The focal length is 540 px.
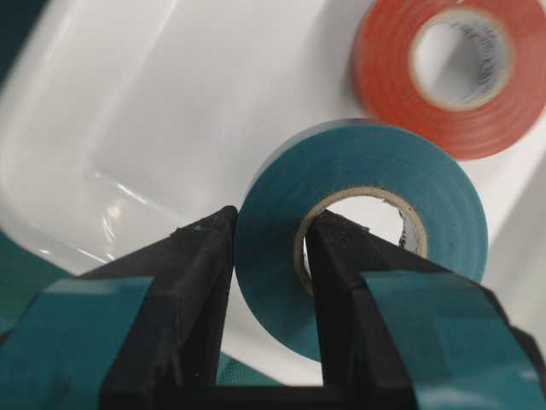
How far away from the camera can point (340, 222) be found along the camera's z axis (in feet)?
0.413

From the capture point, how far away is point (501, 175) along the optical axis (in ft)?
0.754

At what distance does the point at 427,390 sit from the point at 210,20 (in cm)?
18.7

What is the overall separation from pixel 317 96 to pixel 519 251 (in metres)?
0.107

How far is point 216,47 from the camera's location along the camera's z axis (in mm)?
219

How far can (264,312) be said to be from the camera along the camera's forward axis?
137mm

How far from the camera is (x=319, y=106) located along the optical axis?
0.225 metres

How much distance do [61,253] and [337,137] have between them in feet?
0.337

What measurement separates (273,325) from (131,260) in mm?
49

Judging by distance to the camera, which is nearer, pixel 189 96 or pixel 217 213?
pixel 217 213

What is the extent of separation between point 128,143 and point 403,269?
154 millimetres

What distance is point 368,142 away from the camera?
12.6 centimetres

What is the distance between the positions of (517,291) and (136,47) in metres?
0.185

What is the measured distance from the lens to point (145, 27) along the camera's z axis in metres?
0.214

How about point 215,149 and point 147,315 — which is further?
point 215,149

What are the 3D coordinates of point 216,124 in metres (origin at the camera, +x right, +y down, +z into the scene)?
(-0.021, -0.033, 0.222)

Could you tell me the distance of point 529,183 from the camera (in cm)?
23.1

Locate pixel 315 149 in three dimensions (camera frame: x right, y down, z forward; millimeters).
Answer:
(11, -13, 127)

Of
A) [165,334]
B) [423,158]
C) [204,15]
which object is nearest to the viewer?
[165,334]

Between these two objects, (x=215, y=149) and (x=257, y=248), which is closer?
(x=257, y=248)

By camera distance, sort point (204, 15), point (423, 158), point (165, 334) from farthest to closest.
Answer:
1. point (204, 15)
2. point (423, 158)
3. point (165, 334)

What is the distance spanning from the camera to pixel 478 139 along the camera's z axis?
20.8 cm

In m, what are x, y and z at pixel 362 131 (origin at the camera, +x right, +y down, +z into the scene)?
(0.021, -0.017, 0.125)
